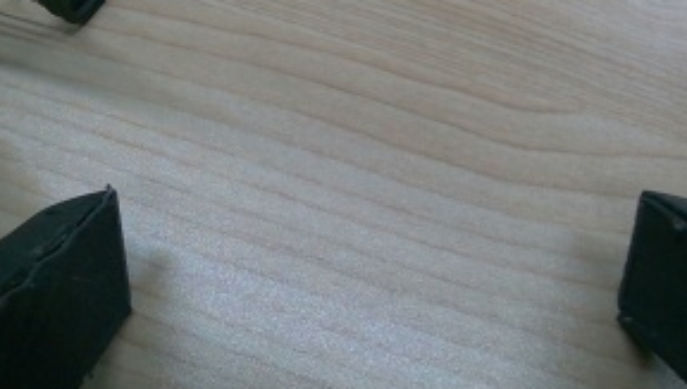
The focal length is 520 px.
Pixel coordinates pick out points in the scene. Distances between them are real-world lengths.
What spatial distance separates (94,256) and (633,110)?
0.11 metres

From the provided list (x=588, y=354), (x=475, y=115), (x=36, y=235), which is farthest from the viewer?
(x=475, y=115)

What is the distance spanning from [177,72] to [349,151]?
0.04 m

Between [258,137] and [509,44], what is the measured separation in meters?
0.06

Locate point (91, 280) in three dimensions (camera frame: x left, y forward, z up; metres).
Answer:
(0.036, 0.073, -0.012)

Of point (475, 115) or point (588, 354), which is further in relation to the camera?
point (475, 115)

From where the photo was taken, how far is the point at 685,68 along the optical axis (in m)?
0.12

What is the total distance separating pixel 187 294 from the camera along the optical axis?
98mm

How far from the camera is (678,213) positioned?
75 mm

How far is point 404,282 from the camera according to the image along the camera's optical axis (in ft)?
0.33

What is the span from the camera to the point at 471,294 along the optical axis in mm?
99

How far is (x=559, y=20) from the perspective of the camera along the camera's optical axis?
128 millimetres

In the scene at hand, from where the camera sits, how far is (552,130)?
11.5 centimetres

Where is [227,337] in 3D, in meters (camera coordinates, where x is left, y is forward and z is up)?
(0.021, 0.095, -0.026)

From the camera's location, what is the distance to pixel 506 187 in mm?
108

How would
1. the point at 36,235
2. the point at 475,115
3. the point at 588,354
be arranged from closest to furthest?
1. the point at 36,235
2. the point at 588,354
3. the point at 475,115

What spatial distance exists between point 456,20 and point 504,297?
0.225ft

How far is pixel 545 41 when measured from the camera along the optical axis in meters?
0.12

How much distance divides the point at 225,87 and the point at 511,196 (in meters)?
0.07

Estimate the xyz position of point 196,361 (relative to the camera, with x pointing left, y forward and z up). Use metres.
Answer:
(0.026, 0.093, -0.030)

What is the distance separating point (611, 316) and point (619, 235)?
1.7 cm

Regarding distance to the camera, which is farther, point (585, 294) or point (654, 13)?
point (654, 13)
